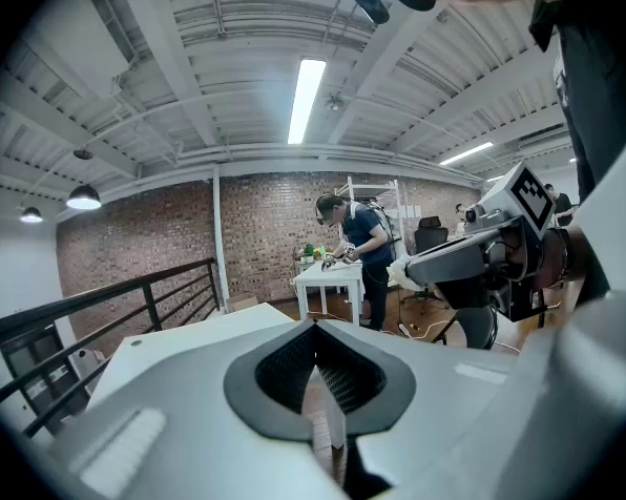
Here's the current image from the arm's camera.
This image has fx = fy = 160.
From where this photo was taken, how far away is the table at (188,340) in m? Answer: 0.52 m
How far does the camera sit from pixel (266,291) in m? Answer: 2.78 m
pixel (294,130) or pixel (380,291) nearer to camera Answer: pixel (380,291)
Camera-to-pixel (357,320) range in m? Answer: 1.35 m
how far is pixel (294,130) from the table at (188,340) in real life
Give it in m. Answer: 2.12 m
